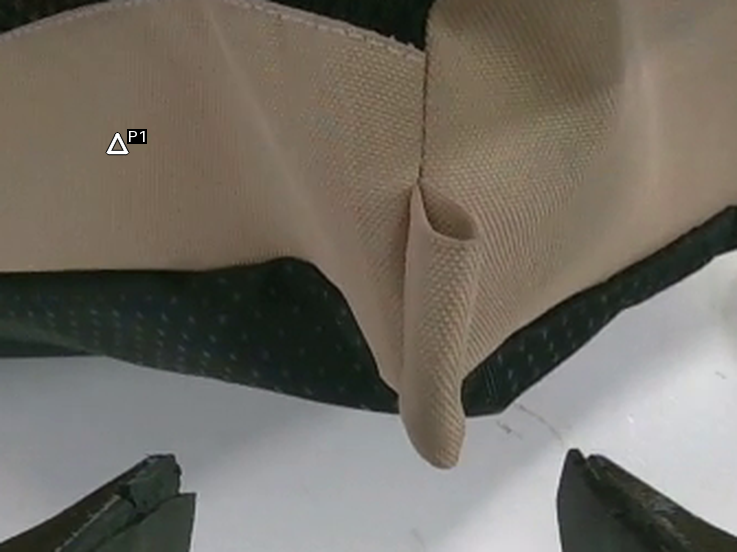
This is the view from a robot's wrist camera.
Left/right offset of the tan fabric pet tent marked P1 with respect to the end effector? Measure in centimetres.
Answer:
5.2 left
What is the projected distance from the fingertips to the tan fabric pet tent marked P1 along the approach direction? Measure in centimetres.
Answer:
6.2
